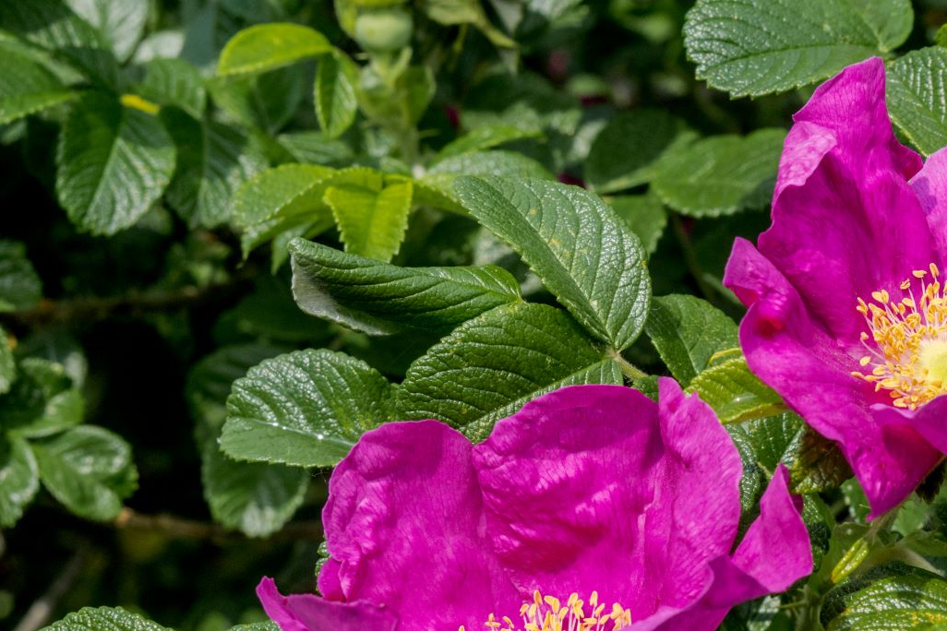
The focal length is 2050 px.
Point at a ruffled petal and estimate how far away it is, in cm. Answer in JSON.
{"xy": [845, 204], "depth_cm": 29.0}
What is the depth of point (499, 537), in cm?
29.4
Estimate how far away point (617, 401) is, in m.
0.277
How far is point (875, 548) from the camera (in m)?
0.291
